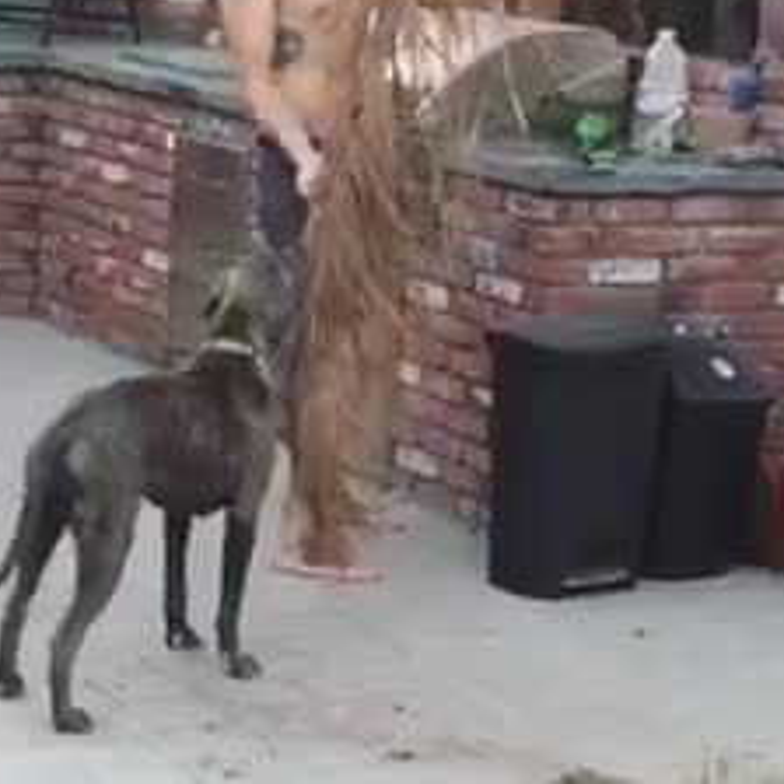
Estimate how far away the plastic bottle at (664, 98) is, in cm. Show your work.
Opposite edges: (672, 28), (654, 154)
True size ~ 33.7 cm
Size in pixels = sqrt((672 - 654)**2 + (154 - 28)**2) = 127 px
Focal length ~ 3100 px
Distance = focal length * true size / size in pixels = 3100 * 33.7 / 127 = 822.6 cm
